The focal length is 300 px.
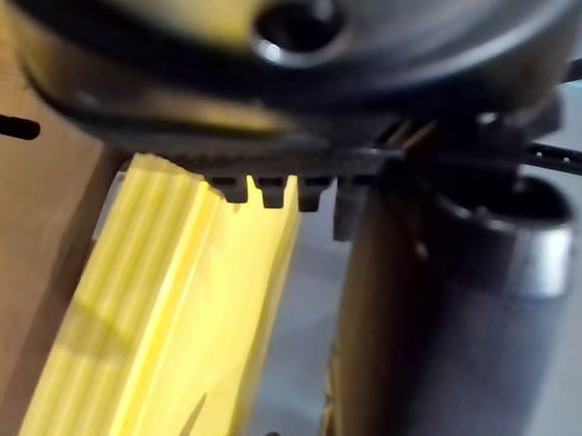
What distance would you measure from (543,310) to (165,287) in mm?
136

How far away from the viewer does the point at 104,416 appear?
127 millimetres

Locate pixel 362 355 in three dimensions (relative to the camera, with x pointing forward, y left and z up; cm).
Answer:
(6.0, -1.5, -2.8)

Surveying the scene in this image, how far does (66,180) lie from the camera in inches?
14.04

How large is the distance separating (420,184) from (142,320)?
133 mm

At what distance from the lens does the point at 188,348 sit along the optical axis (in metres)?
0.179

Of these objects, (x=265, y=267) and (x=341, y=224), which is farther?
(x=265, y=267)

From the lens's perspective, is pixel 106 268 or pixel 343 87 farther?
pixel 106 268

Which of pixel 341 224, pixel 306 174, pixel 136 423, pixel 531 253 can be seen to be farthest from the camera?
pixel 136 423

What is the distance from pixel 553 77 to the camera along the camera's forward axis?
0.049 meters

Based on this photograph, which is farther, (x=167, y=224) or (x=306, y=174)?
(x=167, y=224)

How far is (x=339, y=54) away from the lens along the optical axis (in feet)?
0.146

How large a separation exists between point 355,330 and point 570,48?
6.1 centimetres

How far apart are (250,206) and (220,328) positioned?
100mm

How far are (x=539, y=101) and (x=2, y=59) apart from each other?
58.1 cm

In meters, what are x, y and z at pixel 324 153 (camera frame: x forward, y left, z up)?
(0.061, -0.007, 0.013)

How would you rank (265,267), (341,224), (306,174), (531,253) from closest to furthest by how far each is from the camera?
(531,253)
(306,174)
(341,224)
(265,267)

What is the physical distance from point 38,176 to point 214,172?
40.0 centimetres

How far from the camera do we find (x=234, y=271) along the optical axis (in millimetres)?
228

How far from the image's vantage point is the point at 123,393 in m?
0.129

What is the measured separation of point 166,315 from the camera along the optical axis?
14.3cm

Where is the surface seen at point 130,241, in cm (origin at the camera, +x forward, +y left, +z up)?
(14.2, 7.6, -1.2)

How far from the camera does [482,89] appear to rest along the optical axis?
0.048m
